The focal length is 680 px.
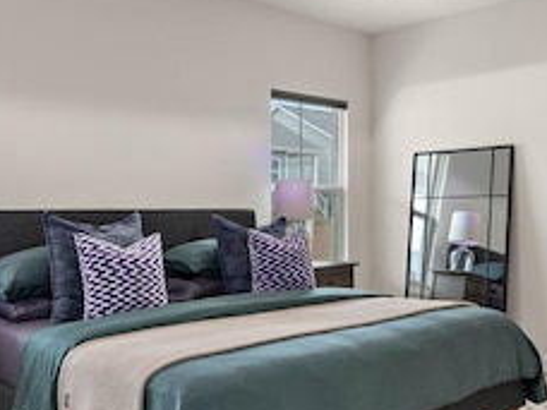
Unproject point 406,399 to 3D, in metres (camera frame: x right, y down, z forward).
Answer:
(0.54, 0.78, 2.68)

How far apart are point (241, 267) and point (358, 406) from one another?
5.50 ft

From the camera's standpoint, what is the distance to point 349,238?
5920 mm

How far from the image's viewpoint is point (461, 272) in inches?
205

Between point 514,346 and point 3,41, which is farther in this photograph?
point 3,41

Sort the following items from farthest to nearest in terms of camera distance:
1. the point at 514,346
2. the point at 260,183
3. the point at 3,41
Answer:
the point at 260,183, the point at 3,41, the point at 514,346

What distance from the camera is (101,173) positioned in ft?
14.3

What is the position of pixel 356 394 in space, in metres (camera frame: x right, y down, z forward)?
(0.32, 0.70, 2.49)

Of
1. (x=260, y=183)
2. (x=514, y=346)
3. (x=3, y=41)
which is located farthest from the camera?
(x=260, y=183)

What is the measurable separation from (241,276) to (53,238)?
3.58 ft

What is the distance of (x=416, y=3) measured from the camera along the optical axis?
200 inches

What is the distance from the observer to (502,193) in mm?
5011

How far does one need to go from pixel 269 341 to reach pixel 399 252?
3.35 metres

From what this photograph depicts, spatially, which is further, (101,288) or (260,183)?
(260,183)

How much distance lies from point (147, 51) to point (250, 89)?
886 mm

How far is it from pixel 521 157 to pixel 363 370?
302 centimetres

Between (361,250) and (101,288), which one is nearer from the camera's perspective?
(101,288)

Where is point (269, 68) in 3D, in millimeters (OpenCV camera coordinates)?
(-6, -1058, 5271)

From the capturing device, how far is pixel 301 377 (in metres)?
2.36

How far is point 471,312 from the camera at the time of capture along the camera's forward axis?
3240 millimetres

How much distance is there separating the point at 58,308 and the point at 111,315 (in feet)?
0.94

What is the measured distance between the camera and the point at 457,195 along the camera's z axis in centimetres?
531

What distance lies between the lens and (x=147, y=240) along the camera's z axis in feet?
11.8
